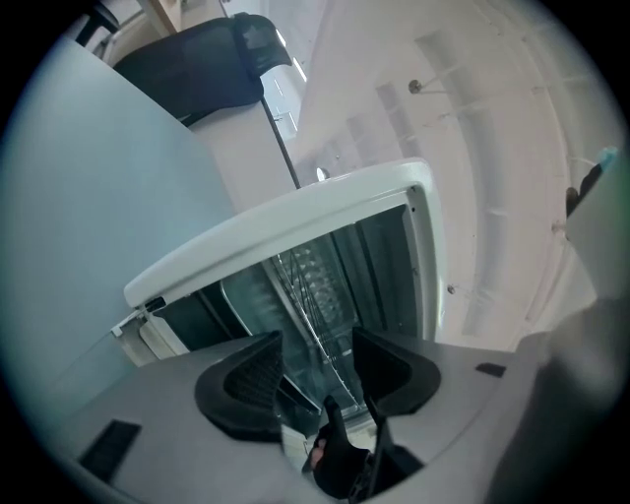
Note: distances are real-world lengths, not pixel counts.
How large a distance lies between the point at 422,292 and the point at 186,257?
171 millimetres

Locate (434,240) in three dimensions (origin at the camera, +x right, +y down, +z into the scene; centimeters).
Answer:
(8.7, -1.1, 9.4)

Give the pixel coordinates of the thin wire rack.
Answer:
(304,290)

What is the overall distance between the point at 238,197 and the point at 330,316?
1.605ft

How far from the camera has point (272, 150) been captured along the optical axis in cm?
43.7

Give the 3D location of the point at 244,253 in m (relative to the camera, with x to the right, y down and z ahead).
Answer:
(-0.040, -0.001, 0.076)

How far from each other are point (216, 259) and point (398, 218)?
0.402 feet

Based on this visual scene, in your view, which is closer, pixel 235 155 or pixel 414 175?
pixel 414 175

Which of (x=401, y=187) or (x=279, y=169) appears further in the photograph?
(x=279, y=169)

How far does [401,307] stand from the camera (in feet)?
0.477

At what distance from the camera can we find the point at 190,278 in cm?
7.2

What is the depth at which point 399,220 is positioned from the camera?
10.1cm

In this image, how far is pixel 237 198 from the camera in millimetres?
466

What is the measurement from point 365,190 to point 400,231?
0.051m

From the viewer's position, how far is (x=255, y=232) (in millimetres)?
72

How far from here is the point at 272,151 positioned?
17.25 inches

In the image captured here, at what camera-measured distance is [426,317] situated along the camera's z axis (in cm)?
11.6

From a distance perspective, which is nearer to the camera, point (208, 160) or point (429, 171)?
point (429, 171)
